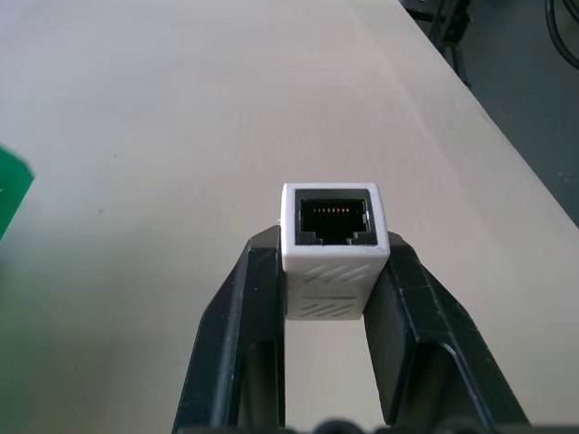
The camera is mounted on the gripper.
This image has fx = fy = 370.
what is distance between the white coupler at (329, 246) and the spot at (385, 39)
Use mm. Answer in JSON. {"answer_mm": 298}
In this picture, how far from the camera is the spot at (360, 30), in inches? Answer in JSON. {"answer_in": 12.5}
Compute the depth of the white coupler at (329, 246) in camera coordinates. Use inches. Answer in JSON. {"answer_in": 2.8}
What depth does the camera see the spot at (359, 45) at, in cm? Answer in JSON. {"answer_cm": 30.0}
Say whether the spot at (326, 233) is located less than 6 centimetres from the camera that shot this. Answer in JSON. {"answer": false}
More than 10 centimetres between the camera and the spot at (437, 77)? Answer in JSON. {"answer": true}
